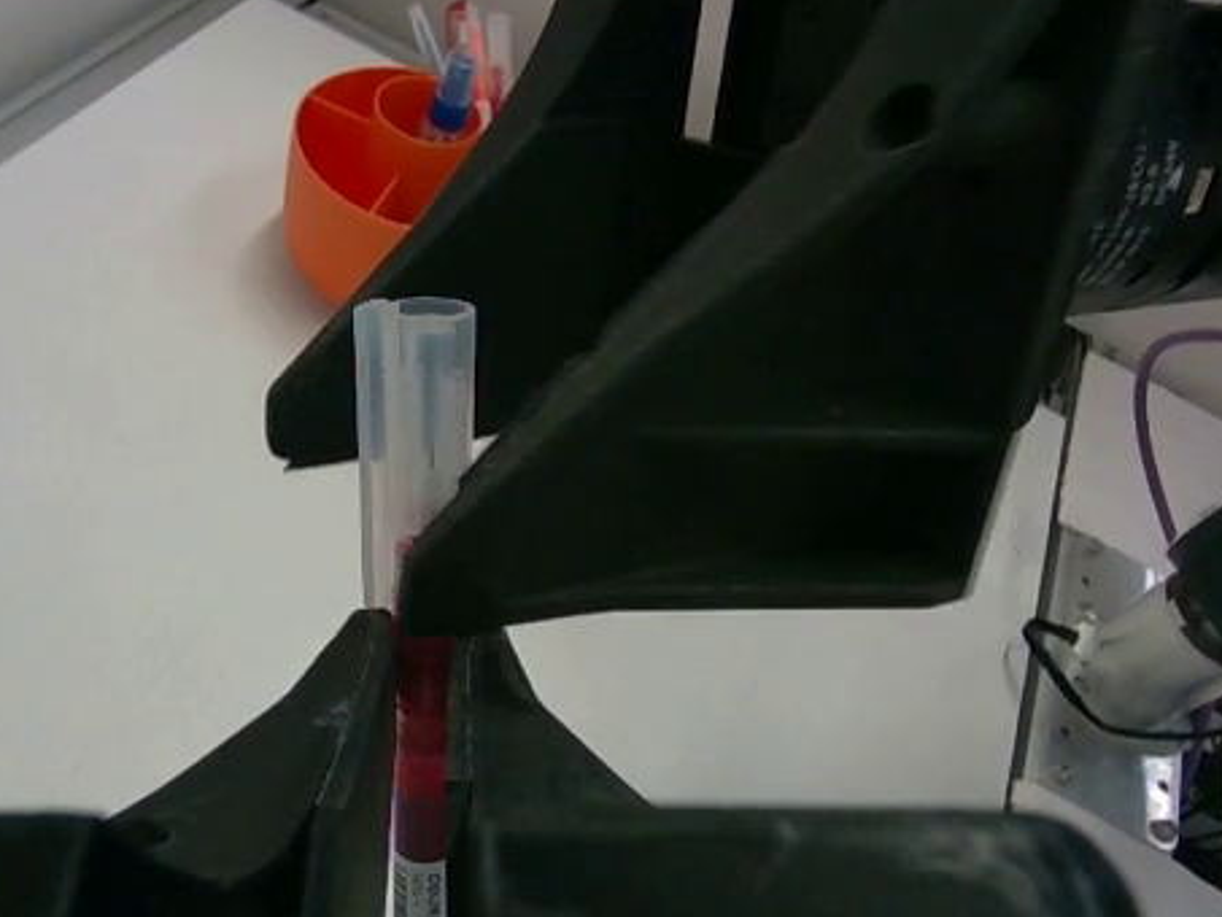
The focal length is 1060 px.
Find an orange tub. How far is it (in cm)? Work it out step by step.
Position in the image: (335, 200)
Edges: (288, 250), (426, 74)
Size in pixels = √((426 - 288)² + (250 - 74)²) = 224 px
True size ≈ 12.8 cm
Distance from the camera = focal length · true size / size in pixels = 1060 · 12.8 / 224 = 60.6 cm
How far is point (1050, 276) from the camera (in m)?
0.125
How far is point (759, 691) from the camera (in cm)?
56.3
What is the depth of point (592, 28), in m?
0.158
